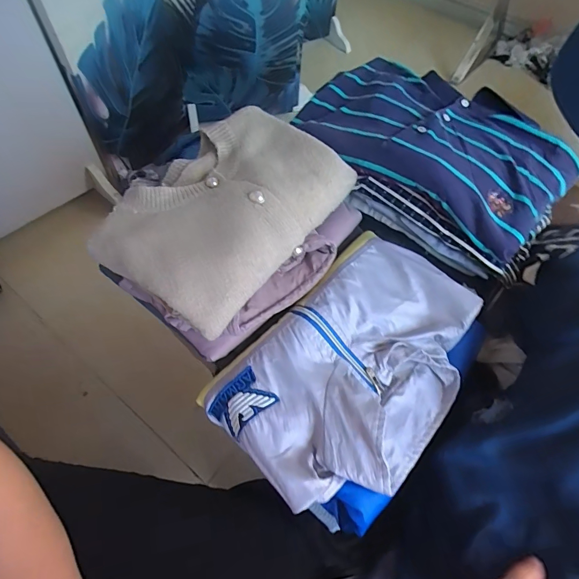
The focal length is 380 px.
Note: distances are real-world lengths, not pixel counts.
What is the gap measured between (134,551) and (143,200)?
0.38 metres

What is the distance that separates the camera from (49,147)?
1043 millimetres

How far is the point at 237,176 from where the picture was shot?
0.43m

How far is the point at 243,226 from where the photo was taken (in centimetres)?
38.7

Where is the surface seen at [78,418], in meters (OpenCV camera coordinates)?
(-0.497, 0.305, 0.892)

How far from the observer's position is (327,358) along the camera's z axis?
409 millimetres

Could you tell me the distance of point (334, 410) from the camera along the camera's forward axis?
1.217 feet

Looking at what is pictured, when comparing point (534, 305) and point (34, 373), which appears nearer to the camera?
point (534, 305)

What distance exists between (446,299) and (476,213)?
106 millimetres

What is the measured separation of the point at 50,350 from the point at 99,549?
708 millimetres

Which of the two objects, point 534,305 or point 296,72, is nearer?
point 534,305

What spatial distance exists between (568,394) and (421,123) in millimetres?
356

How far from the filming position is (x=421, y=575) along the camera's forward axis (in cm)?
36.2

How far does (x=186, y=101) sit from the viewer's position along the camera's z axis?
1339mm

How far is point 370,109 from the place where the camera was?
1.702 ft

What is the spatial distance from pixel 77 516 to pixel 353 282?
0.40m

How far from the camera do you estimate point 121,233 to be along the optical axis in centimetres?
39.5

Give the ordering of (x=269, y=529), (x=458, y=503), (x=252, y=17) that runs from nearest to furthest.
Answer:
1. (x=458, y=503)
2. (x=269, y=529)
3. (x=252, y=17)

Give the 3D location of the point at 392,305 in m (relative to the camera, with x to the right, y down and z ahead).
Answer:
(0.121, 0.019, 0.444)

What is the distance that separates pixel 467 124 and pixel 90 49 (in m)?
0.92

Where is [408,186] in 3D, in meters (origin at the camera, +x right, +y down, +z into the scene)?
(0.144, -0.124, 0.455)

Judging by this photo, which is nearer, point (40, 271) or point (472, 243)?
point (472, 243)

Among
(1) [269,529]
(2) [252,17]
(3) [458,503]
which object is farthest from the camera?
(2) [252,17]
